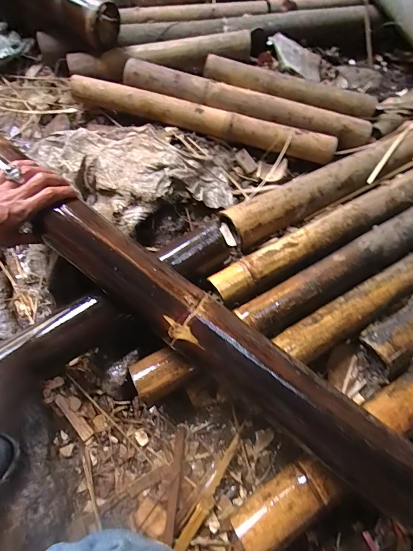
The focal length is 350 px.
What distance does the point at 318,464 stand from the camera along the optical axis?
52.5 centimetres

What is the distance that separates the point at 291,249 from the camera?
2.047ft

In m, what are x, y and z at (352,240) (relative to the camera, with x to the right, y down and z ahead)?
(0.270, -0.064, 0.653)

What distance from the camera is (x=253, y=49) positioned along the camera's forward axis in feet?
2.790

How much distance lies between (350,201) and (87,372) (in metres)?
0.586

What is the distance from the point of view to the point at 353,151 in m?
0.742

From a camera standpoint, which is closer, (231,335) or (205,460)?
(231,335)

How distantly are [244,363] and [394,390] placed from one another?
287mm

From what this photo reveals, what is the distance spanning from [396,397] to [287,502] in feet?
0.756

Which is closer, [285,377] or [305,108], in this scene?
[285,377]

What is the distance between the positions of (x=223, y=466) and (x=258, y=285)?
29.2 centimetres

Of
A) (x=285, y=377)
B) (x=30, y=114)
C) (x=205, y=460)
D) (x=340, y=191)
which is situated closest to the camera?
(x=285, y=377)

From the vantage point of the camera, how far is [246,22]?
82.9 centimetres

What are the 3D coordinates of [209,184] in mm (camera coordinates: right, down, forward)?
(6, -181, 703)

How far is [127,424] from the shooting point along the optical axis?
582mm

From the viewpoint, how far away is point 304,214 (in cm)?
66.8

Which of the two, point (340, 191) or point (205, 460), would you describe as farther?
point (340, 191)

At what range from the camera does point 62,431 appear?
55.9 centimetres

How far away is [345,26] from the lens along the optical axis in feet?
2.840

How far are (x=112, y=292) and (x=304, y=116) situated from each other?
20.87 inches

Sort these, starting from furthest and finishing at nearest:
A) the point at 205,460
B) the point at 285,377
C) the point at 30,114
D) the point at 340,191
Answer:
the point at 30,114 > the point at 340,191 > the point at 205,460 > the point at 285,377

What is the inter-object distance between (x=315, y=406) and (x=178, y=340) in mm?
189

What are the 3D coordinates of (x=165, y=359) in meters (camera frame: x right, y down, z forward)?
(-0.063, 0.130, 0.547)
